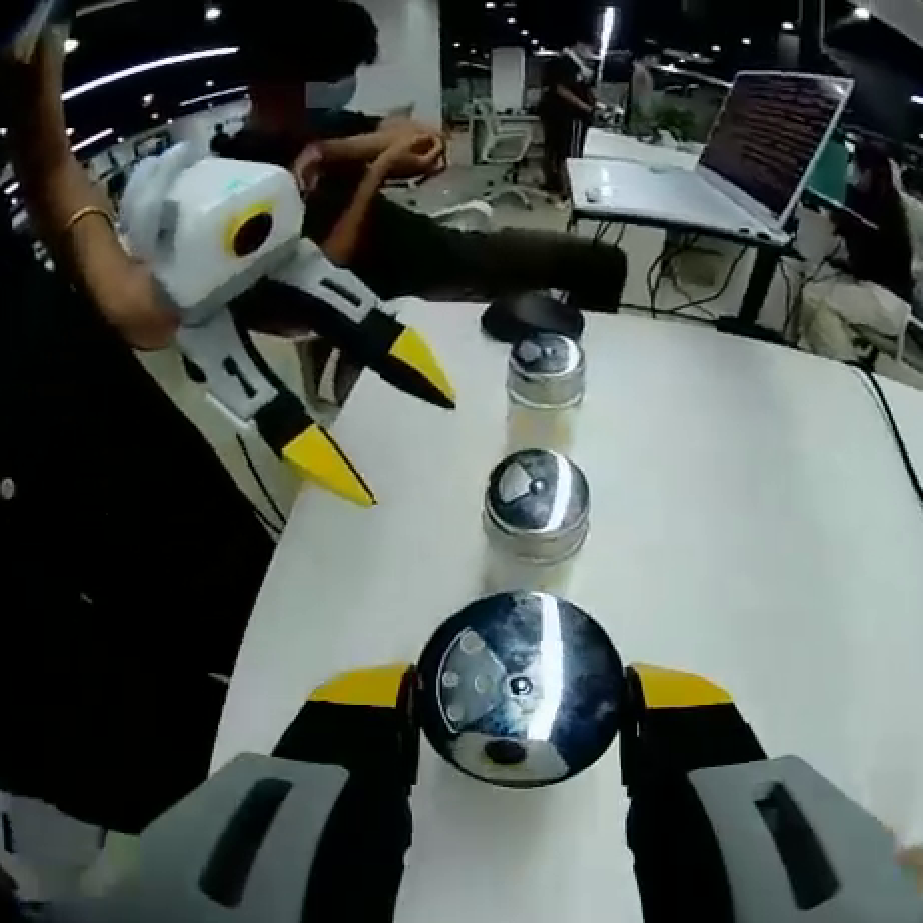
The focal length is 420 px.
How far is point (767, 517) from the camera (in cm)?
28.2
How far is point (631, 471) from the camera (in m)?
0.312
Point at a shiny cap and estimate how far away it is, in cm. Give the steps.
Position in the image: (535, 495)
Edges: (529, 556), (544, 451)
Size in the image = sqrt((544 - 529)^2 + (556 - 451)^2) = 106 px
True size ≈ 4.8 cm
Distance = focal length * true size / size in the image = 420 * 4.8 / 106 = 19.0 cm
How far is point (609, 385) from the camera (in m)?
0.386
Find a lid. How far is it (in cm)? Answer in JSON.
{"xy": [521, 689], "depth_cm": 9.7}
